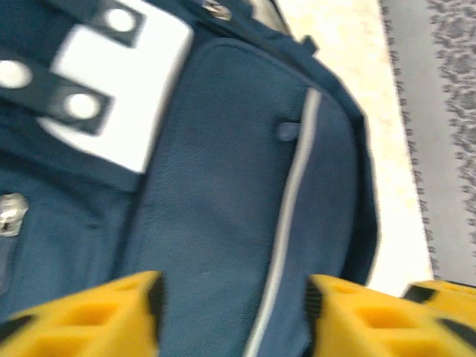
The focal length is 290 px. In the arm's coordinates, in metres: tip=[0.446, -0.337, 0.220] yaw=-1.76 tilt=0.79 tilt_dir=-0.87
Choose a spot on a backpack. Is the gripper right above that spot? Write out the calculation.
Backpack: at (215, 185)
Where the gripper would land: (151, 256)
Error right in the image ~ 0.042 m
Error up in the image ~ 0.044 m
Image right, in the arm's axes = (cos(yaw), sin(yaw)) = (cos(-1.76), sin(-1.76)) = (-0.188, -0.982)
Image up, in the arm's axes = (-sin(yaw), cos(yaw)) = (0.982, -0.188)
Move = error right * image right + error up * image up = 0.042 * (-0.188, -0.982) + 0.044 * (0.982, -0.188) = (0.035, -0.050) m
Target = tip + move = (0.446, -0.337) + (0.035, -0.050) = (0.481, -0.387) m
Distance to move = sqrt(0.035**2 + (-0.050)**2) = 0.061 m
Lined up (within 0.02 m)? 0.061 >= 0.02, so no
